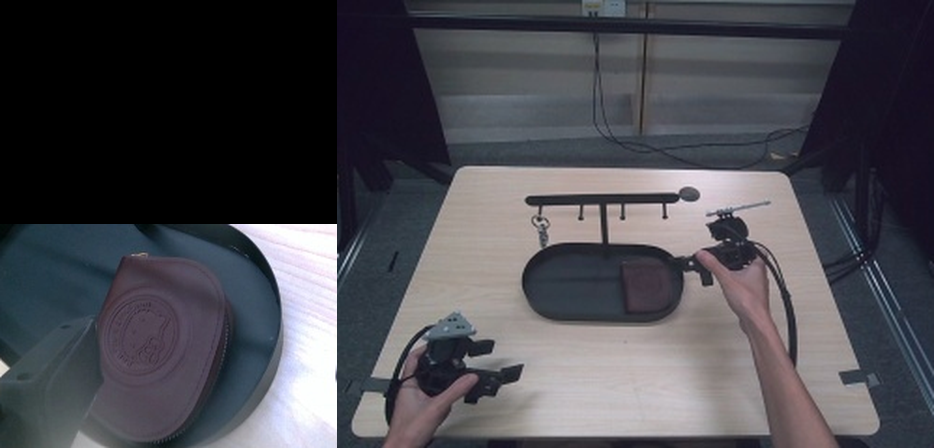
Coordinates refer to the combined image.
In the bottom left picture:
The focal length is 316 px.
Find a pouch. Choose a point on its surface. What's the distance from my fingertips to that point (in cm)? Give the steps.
Where the fingertips would meet: at (215, 331), depth: about 11.2 cm
Pouch: at (164, 343), depth: about 17.7 cm
Forward = object depth - fingertip depth = 17.7 - 11.2 = 6.5 cm
Right of the fingertips: about -2.4 cm
Down from the fingertips: about 1.0 cm
Total distance = sqrt(forward^2 + right^2 + down^2) = sqrt(6.5^2 + (-2.4)^2 + 1.0^2) = 7.0 cm
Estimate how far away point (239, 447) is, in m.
0.175
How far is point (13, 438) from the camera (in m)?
0.067
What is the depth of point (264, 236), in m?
0.219
